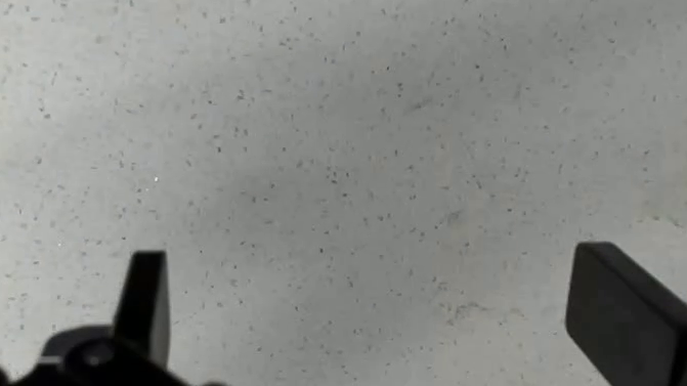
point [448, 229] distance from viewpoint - 17.8 in
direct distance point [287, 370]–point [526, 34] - 9.2 in
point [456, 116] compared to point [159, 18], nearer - point [159, 18]
